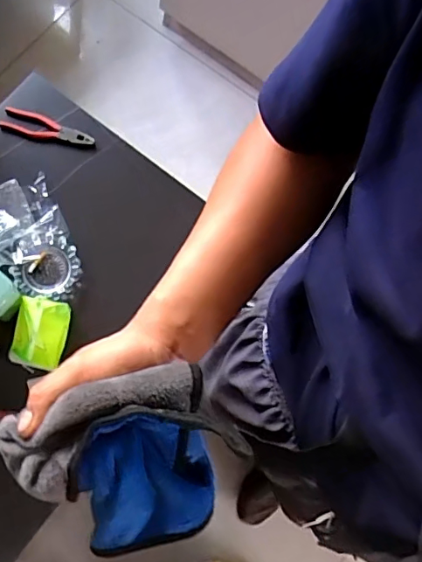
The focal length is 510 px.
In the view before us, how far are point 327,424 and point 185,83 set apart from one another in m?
1.385

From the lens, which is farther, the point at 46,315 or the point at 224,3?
the point at 224,3

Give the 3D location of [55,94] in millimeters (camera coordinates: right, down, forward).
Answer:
(-325, -387, 994)

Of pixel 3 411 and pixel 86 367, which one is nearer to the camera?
pixel 86 367

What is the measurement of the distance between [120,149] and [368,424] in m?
0.821

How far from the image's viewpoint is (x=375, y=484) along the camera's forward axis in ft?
1.299

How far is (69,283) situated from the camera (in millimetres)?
923

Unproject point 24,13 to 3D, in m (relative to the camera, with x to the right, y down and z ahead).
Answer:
(-0.594, -0.855, 1.494)

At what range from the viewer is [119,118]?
1535 millimetres

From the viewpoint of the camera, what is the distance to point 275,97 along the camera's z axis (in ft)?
1.240

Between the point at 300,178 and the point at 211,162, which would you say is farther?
the point at 211,162

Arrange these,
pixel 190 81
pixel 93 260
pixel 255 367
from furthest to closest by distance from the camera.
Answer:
1. pixel 190 81
2. pixel 93 260
3. pixel 255 367

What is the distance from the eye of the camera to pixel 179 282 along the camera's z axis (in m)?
0.402

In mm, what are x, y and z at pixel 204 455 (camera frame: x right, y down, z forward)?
(-10, 134, 409)

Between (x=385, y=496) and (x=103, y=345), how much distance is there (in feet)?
0.723

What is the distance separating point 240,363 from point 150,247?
0.536 metres

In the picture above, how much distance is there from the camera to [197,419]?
346 millimetres

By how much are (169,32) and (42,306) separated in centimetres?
115.2

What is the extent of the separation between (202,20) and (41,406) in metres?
1.527

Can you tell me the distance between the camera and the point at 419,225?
0.280 meters

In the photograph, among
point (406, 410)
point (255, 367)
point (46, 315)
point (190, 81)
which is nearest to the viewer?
point (406, 410)

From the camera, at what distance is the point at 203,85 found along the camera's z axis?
1576mm

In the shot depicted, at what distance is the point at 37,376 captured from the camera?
881mm
